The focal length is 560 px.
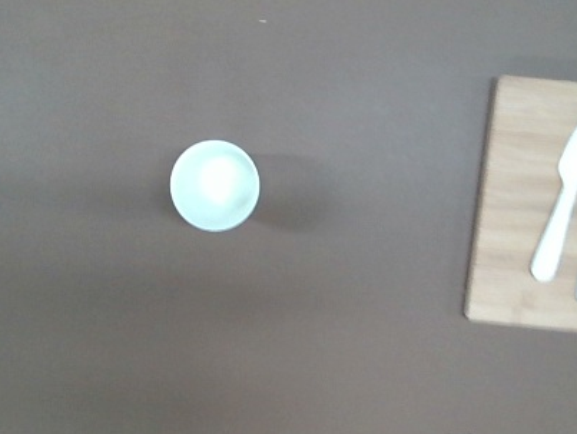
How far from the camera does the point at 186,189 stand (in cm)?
52.5

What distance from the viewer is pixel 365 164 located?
1.779 feet

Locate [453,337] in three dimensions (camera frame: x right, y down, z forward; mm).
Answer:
(169, 123, 553)

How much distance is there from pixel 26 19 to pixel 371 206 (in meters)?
0.38

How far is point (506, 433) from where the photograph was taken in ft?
1.83

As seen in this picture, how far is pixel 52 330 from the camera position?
0.59m

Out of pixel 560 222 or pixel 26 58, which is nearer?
pixel 560 222

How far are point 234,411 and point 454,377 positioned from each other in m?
0.23

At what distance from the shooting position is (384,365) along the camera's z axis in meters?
0.56

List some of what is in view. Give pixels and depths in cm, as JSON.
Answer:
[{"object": "wooden cutting board", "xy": [503, 255], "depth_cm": 53.0}]

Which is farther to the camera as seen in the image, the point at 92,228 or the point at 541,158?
the point at 92,228

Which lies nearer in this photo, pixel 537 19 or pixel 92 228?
pixel 537 19

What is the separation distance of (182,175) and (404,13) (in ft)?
0.85

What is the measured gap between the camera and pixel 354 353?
1.847 feet

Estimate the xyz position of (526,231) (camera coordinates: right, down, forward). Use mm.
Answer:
(231, 14, 525)

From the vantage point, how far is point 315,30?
0.53 meters

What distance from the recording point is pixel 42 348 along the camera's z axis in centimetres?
58.9

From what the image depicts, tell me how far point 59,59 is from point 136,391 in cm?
34.4
